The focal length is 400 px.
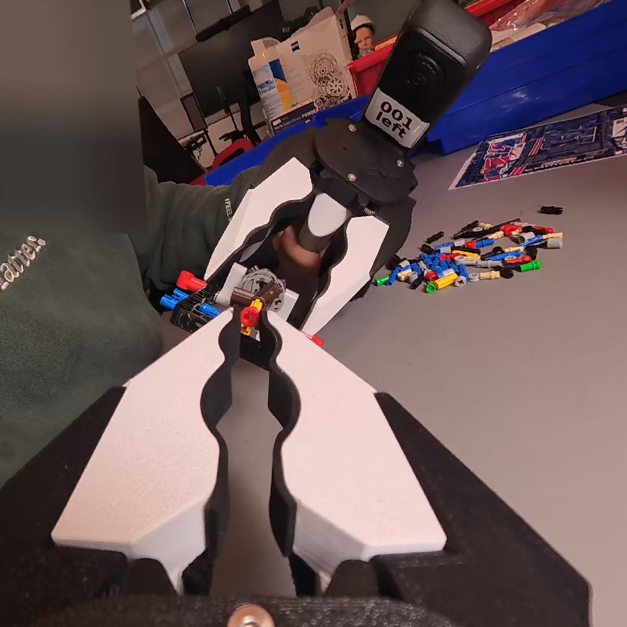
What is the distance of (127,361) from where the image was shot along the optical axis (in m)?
0.34

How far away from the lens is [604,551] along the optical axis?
152mm

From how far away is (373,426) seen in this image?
8.6 cm

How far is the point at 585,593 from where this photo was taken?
141 millimetres

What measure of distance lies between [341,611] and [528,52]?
0.66 metres

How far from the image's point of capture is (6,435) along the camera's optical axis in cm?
21.3

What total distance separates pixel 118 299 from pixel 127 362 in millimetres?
57

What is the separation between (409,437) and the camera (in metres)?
0.09

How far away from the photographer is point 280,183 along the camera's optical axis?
0.840ft

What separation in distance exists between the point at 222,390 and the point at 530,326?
0.23m

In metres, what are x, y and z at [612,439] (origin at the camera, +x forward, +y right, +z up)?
(0.188, 0.124, -0.055)

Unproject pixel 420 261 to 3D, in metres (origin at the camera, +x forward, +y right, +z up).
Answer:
(0.374, 0.088, 0.042)

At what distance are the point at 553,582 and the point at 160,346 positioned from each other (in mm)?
388

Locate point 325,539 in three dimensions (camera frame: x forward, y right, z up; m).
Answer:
(0.066, 0.002, -0.039)

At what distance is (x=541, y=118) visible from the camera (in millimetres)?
605

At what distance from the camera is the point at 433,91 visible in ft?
0.81
